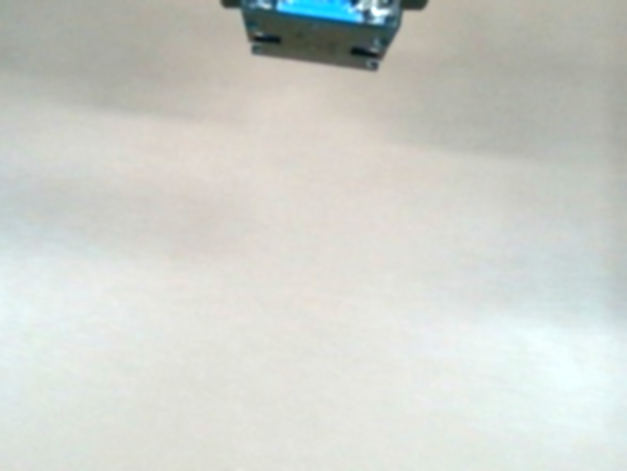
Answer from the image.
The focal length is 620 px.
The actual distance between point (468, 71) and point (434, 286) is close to 9.6 cm.
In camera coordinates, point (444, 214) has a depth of 26.5 cm.
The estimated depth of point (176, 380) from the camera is 25.2 cm.
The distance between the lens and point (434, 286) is 26.2 cm.
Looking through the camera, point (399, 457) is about 25.5 cm away.
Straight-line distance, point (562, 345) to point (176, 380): 15.9 cm.
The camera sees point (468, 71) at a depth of 27.2 cm.
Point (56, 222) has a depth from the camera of 25.3 cm.
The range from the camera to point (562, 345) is 26.4 cm.
